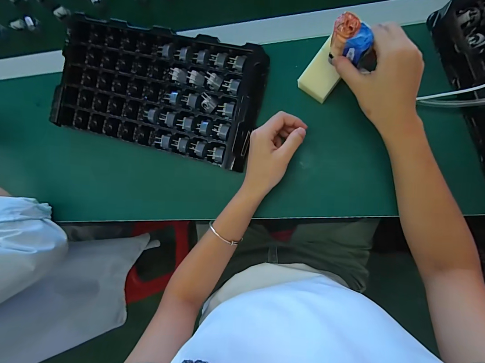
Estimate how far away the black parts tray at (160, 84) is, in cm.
43.9
